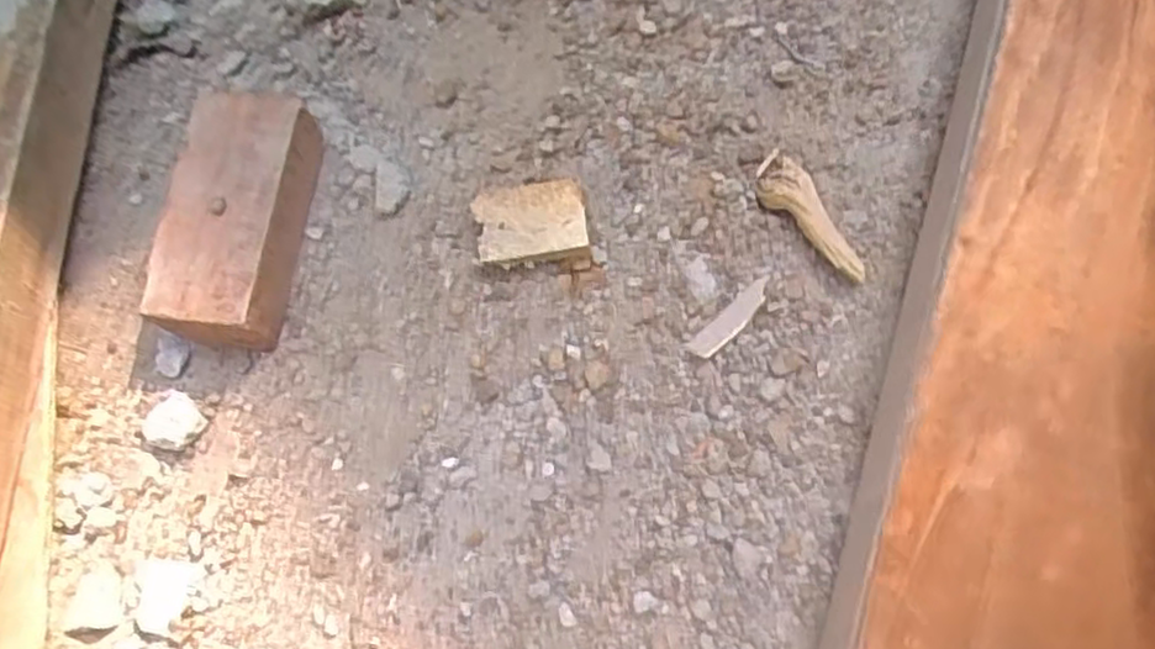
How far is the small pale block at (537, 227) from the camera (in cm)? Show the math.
Opposite edges: (477, 238), (587, 223)
Physical span: about 5.7 cm
Apparent span = sqrt((587 - 477)^2 + (238 - 223)^2) = 111 px
Focal length: about 850 px
Distance = focal length * physical span / apparent span = 850 * 5.7 / 111 = 43.6 cm
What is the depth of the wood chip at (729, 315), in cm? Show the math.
Opposite edges: (690, 353), (768, 277)
Physical span: about 5.2 cm
Apparent span = sqrt((768 - 690)^2 + (353 - 277)^2) = 109 px
Distance = focal length * physical span / apparent span = 850 * 5.2 / 109 = 40.6 cm
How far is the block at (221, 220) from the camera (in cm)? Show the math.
Opposite edges: (260, 91), (199, 343)
Physical span: about 13.3 cm
Apparent span = sqrt((260 - 199)^2 + (343 - 91)^2) = 259 px
Distance = focal length * physical span / apparent span = 850 * 13.3 / 259 = 43.6 cm
